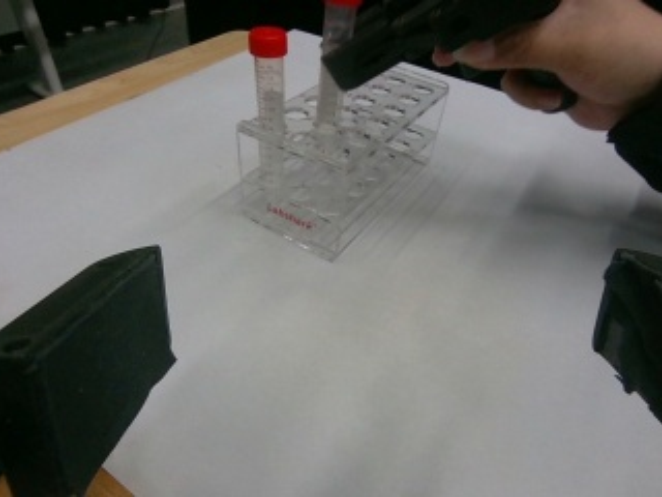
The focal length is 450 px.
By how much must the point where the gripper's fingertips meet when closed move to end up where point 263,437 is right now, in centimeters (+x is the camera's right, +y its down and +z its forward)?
(-4.4, 8.2, 9.6)

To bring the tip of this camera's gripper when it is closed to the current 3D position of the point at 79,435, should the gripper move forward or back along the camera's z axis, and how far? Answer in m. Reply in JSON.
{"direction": "back", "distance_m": 0.047}

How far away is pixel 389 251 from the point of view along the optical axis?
0.309 metres

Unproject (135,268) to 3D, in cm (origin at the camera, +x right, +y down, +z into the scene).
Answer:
(-3.4, 0.3, 7.8)

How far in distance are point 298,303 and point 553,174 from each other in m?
0.271

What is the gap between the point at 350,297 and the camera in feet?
0.909

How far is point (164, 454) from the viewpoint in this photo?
0.655 feet

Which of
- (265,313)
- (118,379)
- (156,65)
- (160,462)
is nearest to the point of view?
(118,379)

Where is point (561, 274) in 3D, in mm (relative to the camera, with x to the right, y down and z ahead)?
(158, 18, 305)

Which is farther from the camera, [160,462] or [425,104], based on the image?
[425,104]

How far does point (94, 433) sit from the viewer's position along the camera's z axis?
0.068 meters

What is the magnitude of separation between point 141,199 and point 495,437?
0.276 meters

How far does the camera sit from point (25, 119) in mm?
432

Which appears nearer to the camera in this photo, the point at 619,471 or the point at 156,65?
the point at 619,471

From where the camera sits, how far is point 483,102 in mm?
497

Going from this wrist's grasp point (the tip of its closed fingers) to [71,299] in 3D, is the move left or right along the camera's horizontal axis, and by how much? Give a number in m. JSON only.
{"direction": "left", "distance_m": 0.052}

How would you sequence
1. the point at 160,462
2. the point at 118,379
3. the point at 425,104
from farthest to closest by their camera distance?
1. the point at 425,104
2. the point at 160,462
3. the point at 118,379

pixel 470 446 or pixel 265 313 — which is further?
pixel 265 313

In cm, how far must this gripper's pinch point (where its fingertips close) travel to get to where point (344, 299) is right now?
16.4

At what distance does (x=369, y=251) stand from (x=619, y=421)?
17.0cm

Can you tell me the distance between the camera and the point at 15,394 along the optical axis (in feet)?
0.189

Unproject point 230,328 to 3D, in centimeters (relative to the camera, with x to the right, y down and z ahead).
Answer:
(-5.6, 4.5, 25.3)

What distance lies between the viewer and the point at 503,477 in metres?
0.203

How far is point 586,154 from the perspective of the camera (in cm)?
42.8

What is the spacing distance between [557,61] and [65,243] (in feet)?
1.013

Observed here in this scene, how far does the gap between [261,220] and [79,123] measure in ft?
0.697

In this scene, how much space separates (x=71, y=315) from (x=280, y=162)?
225 millimetres
